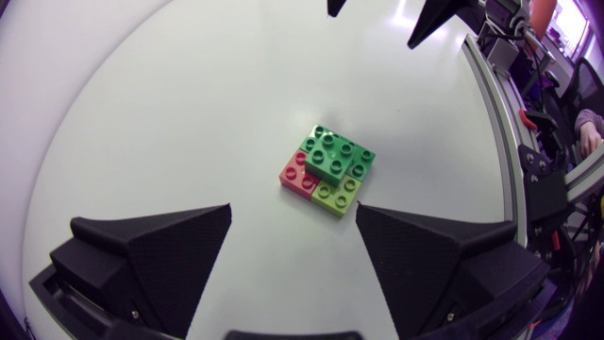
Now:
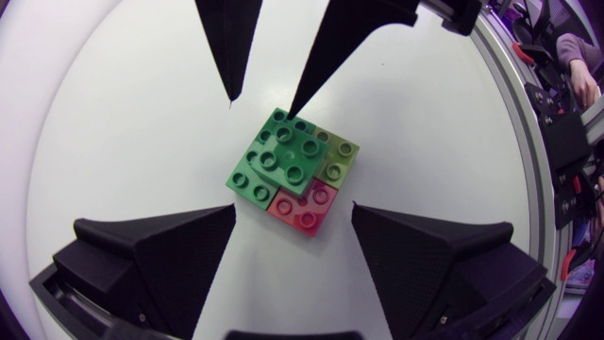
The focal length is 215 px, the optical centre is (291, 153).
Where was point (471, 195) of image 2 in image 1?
hidden
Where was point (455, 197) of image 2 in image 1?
hidden
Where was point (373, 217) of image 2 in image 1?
on the gripper
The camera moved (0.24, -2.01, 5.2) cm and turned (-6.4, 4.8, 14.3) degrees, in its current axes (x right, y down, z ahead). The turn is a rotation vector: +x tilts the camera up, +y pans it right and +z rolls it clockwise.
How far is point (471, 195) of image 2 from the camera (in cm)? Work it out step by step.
Same point in image 1: hidden, so can't triangulate
Depth ≈ 12.6 cm
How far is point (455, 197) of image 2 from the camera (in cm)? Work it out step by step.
Same point in image 1: hidden, so can't triangulate
Depth ≈ 12.8 cm
